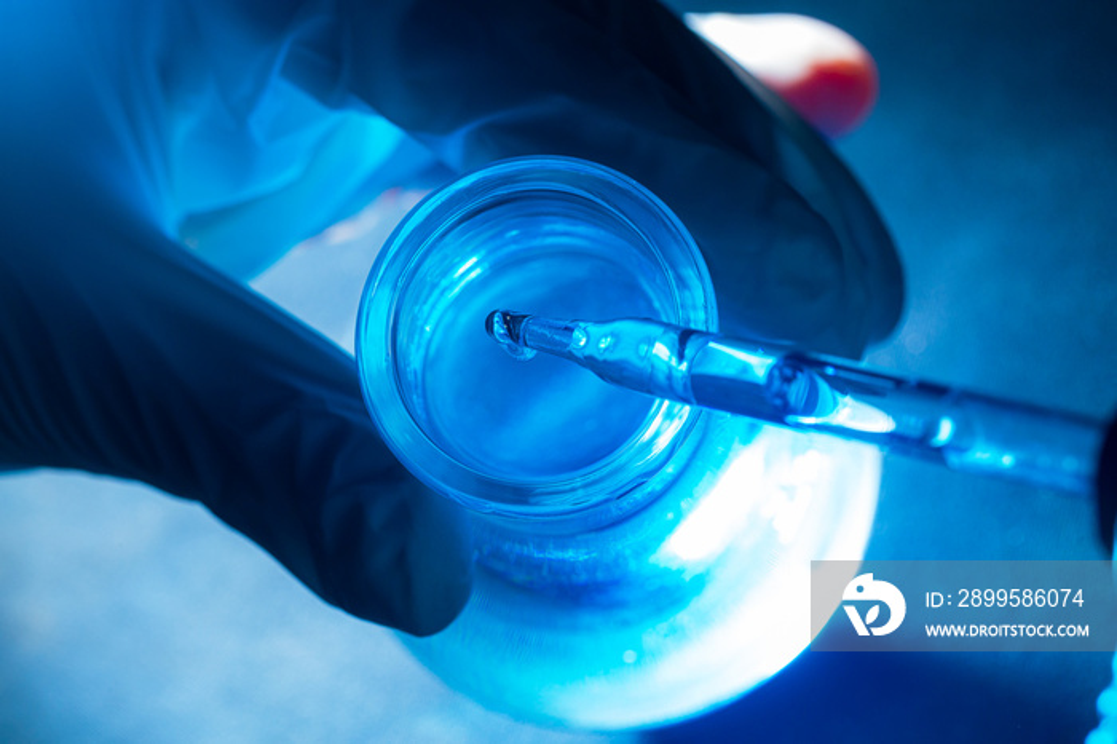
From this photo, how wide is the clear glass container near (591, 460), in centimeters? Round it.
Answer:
Just about 6 cm.
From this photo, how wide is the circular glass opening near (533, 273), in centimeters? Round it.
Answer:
Just about 4 cm.
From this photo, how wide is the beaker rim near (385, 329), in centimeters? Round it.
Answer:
Just about 4 cm.
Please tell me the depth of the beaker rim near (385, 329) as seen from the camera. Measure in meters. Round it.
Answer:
Maybe 0.12 m.
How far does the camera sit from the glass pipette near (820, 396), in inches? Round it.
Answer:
It's 4 in away.
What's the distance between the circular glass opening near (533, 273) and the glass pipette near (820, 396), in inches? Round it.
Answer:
2 in
